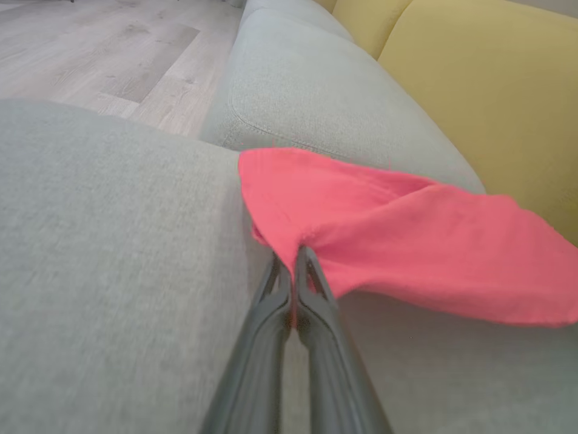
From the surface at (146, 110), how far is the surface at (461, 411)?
1132 millimetres

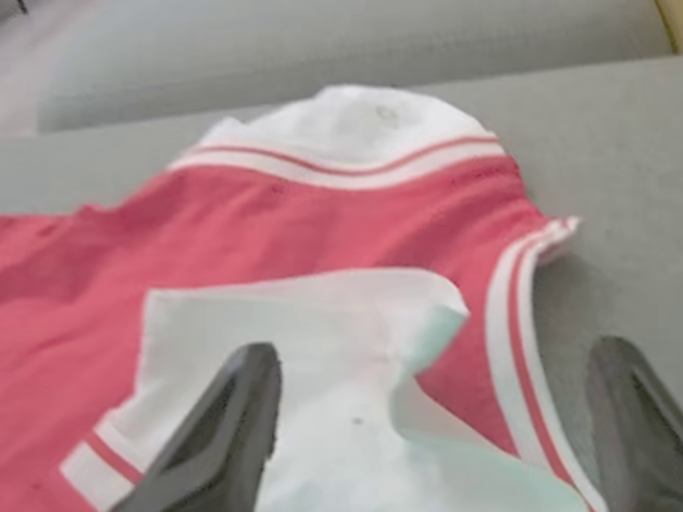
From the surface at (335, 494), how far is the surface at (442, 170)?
150 millimetres

